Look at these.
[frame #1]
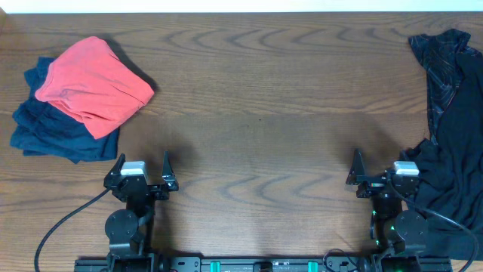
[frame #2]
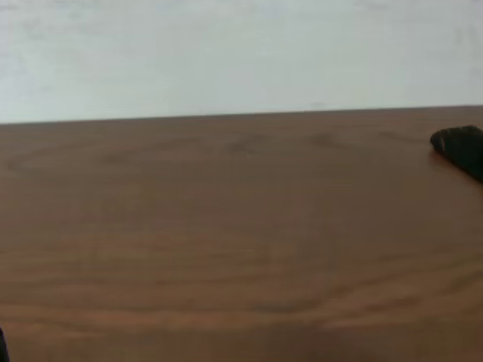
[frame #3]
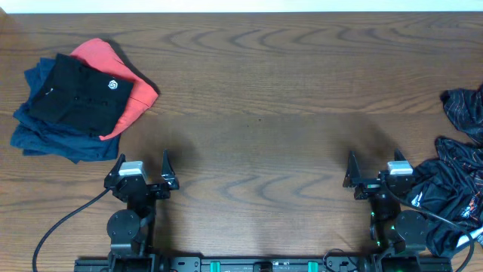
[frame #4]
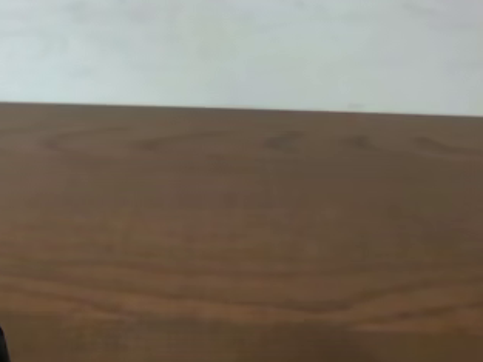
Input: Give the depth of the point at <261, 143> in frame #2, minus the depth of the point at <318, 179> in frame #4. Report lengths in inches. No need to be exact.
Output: 3
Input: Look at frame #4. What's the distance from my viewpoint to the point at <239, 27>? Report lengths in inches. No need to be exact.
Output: 22
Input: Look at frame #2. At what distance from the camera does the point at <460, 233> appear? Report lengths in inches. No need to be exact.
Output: 16
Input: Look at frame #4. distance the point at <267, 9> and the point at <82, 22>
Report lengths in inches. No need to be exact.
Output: 8
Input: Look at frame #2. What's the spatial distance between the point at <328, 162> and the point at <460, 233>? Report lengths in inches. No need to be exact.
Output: 6
